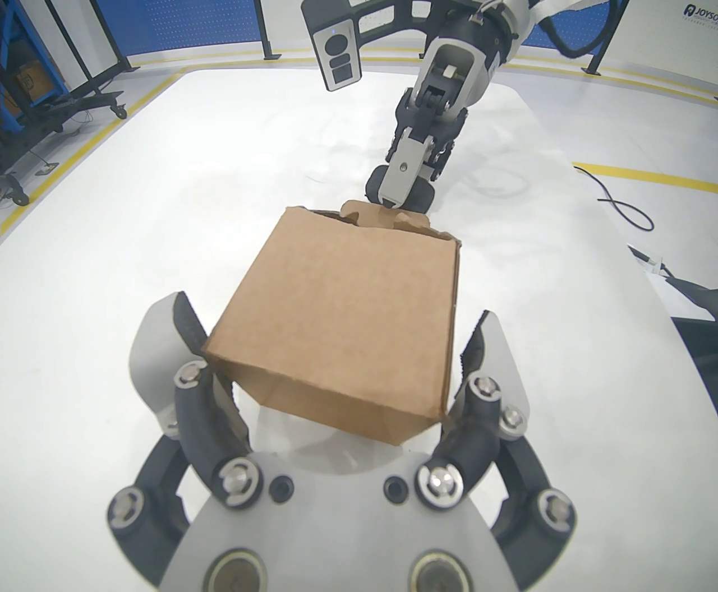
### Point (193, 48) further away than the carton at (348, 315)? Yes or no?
yes

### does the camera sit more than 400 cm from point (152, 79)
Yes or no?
no

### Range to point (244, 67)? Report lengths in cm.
228.1 cm

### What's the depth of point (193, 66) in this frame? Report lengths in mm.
2412 mm

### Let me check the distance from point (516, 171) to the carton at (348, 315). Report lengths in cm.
31.8 cm

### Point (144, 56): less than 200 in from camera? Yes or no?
yes

